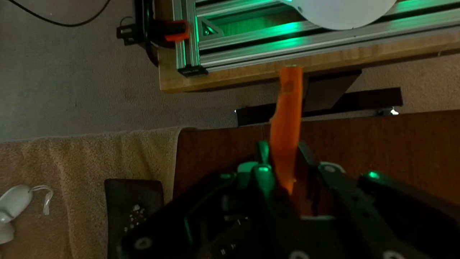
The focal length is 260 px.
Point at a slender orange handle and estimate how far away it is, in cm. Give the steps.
Position in the image: (285, 130)
Opposite edges: (270, 128), (300, 131)
Span in pixels = √((300 − 270)² + (131 − 128)²) = 30 px
True span ≈ 1.7 cm
Depth = focal length × true span / span in pixels = 260 × 1.7 / 30 = 14.7 cm
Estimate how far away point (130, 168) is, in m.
0.448
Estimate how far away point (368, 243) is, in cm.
7.3
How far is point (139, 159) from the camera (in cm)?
45.0
